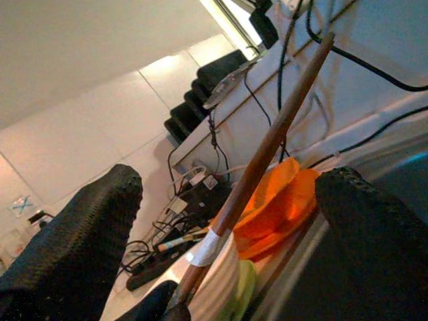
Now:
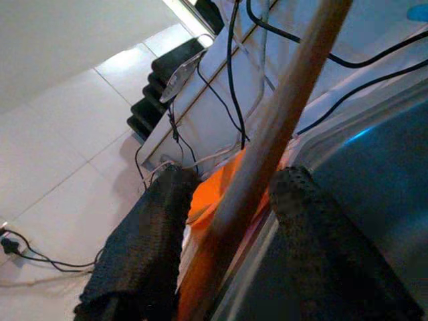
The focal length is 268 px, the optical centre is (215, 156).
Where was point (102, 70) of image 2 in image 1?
[146, 73]
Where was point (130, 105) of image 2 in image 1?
[168, 108]
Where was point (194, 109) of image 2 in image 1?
[235, 117]
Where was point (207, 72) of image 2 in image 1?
[253, 83]
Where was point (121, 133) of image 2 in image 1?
[157, 134]
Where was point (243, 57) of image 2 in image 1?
[293, 71]
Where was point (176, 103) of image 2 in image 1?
[217, 110]
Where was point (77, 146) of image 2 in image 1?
[115, 142]
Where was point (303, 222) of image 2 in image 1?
on the gripper
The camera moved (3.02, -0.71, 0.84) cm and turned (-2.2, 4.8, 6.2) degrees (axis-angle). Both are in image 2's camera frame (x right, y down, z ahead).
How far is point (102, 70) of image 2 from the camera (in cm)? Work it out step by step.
Match in image 1: (146, 73)
Lens distortion: small
With the camera's turn undone = (146, 73) rotated by (2.2, -4.8, -6.2) degrees = (111, 69)
Disparity in x = 111 - 102 = 9 px, too small to triangulate
Depth by eye ~ 101.4 cm
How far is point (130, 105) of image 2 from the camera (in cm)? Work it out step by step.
Match in image 1: (168, 108)
Lens distortion: small
With the camera's turn undone = (168, 108) rotated by (2.2, -4.8, -6.2) degrees = (138, 103)
Disparity in x = 138 - 130 = 8 px, too small to triangulate
Depth by eye ~ 102.7 cm
